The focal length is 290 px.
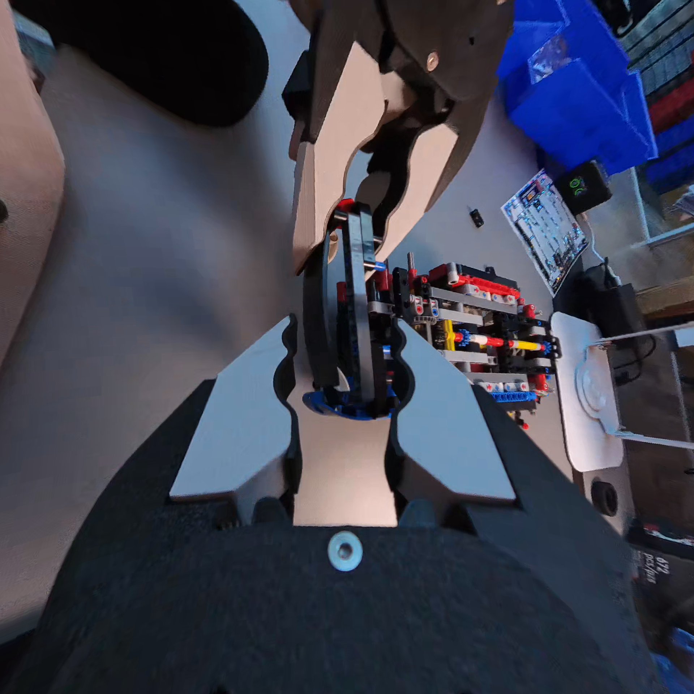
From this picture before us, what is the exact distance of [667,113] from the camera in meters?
3.372

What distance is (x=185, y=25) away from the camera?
0.215 meters

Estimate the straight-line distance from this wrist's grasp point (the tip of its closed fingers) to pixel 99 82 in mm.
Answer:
239

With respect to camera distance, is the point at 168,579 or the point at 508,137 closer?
the point at 168,579

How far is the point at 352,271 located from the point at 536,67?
62.6 cm

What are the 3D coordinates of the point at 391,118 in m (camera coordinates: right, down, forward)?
(0.025, -0.129, 0.164)

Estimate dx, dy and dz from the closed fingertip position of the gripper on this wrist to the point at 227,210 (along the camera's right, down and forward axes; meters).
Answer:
(-0.092, -0.090, 0.071)

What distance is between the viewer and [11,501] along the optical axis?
5.63 inches

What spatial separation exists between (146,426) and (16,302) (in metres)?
0.092

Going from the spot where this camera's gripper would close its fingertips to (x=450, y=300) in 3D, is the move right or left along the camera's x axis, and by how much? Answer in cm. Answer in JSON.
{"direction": "right", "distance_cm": 8.1}

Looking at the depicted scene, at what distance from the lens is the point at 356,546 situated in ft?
0.169

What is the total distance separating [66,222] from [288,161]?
169mm

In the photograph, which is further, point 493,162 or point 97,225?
point 493,162

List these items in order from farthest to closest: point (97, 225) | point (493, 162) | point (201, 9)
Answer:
point (493, 162), point (201, 9), point (97, 225)

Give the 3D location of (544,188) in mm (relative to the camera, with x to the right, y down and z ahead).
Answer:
(337, -270, 496)

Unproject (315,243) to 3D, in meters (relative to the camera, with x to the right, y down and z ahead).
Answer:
(-0.017, -0.055, 0.154)

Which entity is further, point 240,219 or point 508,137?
point 508,137

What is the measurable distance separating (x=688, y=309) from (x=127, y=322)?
2.846 metres

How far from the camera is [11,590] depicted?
5.41 inches

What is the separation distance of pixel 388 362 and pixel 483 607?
148 millimetres

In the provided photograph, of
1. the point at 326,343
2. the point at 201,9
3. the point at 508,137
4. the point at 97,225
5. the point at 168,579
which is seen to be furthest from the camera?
the point at 508,137

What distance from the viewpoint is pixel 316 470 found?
220 mm

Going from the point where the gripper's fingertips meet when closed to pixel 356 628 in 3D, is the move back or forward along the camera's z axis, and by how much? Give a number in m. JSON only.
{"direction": "back", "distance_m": 0.111}

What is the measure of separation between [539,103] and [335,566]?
0.654 meters

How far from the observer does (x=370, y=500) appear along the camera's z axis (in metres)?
0.238

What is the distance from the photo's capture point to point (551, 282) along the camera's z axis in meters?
0.451

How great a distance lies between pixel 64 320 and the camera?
0.543 feet
